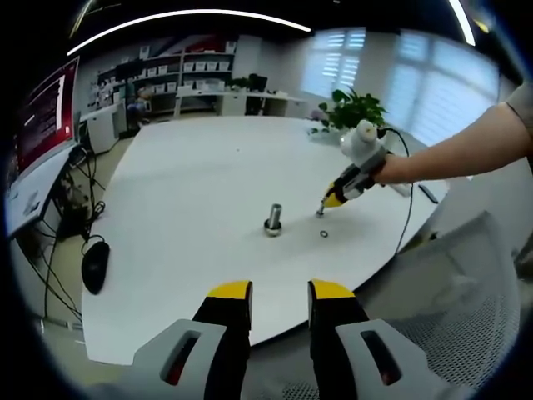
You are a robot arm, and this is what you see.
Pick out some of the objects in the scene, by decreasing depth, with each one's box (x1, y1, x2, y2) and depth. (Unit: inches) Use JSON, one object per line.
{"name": "white storage box", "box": [219, 62, 230, 71], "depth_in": 162.4}
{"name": "white storage box", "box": [167, 82, 177, 92], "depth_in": 150.4}
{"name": "white storage box", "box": [195, 62, 206, 71], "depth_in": 150.2}
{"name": "black computer monitor", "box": [248, 73, 267, 92], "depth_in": 135.7}
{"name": "white desk", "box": [174, 90, 307, 118], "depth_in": 108.8}
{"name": "green potted plant", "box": [318, 88, 386, 134], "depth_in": 33.6}
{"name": "white desk", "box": [82, 117, 409, 364], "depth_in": 15.0}

